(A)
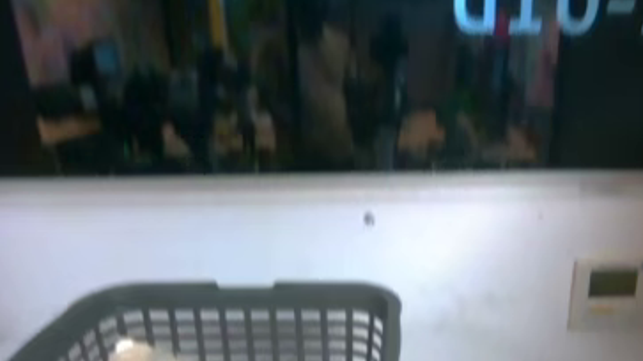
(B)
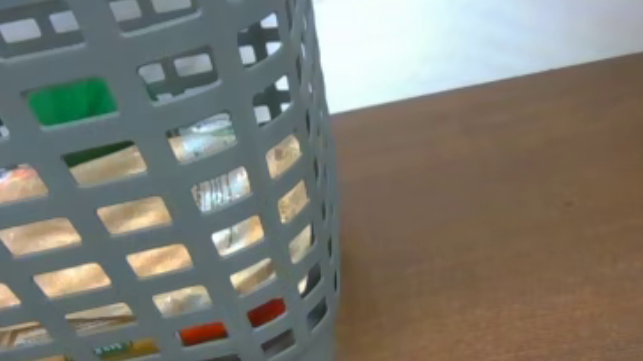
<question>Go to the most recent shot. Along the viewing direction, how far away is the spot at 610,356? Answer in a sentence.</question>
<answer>The z-distance from the camera to the spot at 610,356 is 27.6 centimeters.</answer>
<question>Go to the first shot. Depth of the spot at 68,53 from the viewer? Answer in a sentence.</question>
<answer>The spot at 68,53 has a depth from the camera of 90.7 centimeters.</answer>
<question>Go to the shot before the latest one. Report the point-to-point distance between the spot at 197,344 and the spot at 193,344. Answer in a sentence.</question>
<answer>Measured point to point, the spot at 197,344 and the spot at 193,344 are 0.8 centimeters apart.</answer>
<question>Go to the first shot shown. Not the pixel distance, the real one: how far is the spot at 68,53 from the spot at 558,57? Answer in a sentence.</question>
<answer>From the spot at 68,53 to the spot at 558,57 it is 71.8 centimeters.</answer>
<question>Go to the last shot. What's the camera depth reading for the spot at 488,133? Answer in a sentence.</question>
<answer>Measured from the camera, the spot at 488,133 is 51.3 centimeters away.</answer>
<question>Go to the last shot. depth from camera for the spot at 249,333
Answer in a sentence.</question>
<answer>The spot at 249,333 is at a depth of 27.3 centimeters.</answer>
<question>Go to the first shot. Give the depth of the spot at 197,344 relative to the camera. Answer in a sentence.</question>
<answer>The depth of the spot at 197,344 is 85.1 centimeters.</answer>
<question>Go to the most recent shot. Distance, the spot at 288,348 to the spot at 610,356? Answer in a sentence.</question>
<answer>The distance separating the spot at 288,348 and the spot at 610,356 is roughly 16.7 centimeters.</answer>
